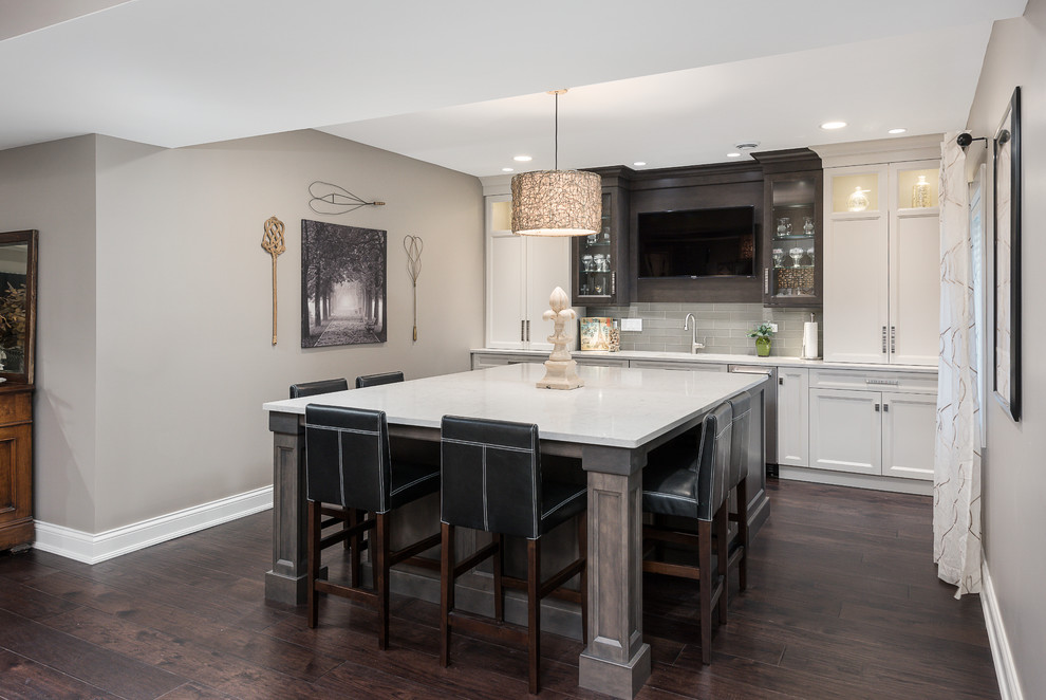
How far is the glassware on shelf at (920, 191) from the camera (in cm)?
506.6
